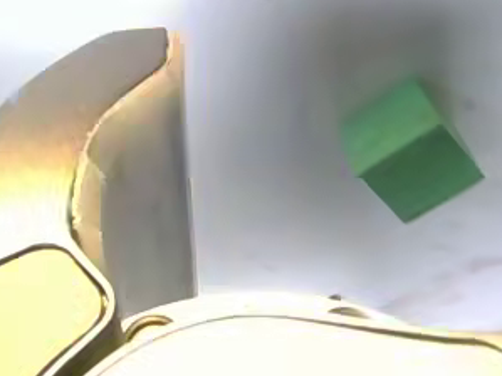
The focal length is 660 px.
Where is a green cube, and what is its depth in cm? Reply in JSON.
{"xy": [402, 146], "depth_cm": 27.8}
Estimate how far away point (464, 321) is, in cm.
37.9
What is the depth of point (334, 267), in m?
0.357
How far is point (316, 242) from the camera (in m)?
0.348
